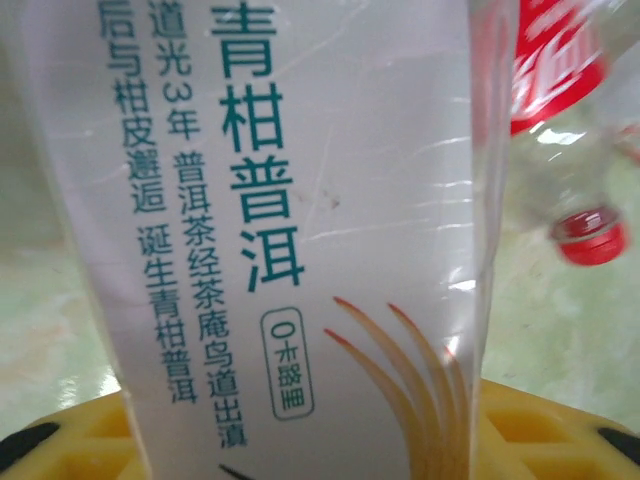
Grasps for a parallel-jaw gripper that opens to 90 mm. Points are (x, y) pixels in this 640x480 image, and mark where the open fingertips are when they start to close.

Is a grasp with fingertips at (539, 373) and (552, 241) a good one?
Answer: No

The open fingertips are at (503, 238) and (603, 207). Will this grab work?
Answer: Yes

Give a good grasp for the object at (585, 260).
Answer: [[547, 299], [566, 161]]

